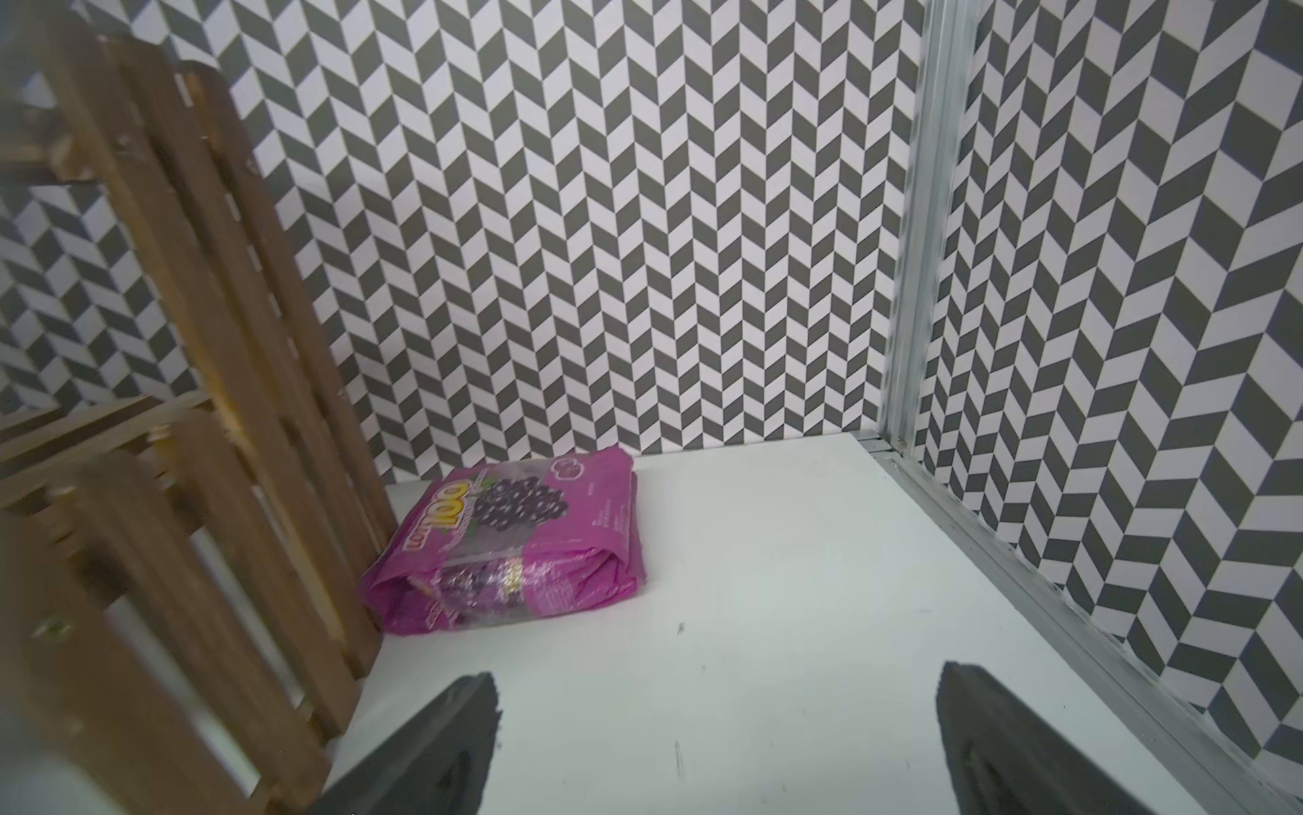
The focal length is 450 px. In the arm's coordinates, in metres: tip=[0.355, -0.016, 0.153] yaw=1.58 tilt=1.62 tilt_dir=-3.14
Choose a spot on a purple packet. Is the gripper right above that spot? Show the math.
Purple packet: at (514, 551)
Spot straight below the gripper: below the picture
Offset right in the picture ≈ -0.119 m
Offset up in the picture ≈ 0.168 m
Picture right, in the arm's axes = (cos(yaw), sin(yaw)) = (cos(1.58), sin(1.58)) = (-0.009, 1.000)
Picture up, in the arm's axes = (-sin(yaw), cos(yaw)) = (-1.000, -0.009)
Move = offset right × picture right + offset up × picture up = -0.119 × (-0.009, 1.000) + 0.168 × (-1.000, -0.009) = (-0.167, -0.121) m
Goal = tip + move = (0.355, -0.016) + (-0.167, -0.121) = (0.188, -0.137) m
Distance to move = √((-0.167)² + (-0.121)²) = 0.206 m
Lined up (within 0.02 m)? 0.206 ≥ 0.02, so no
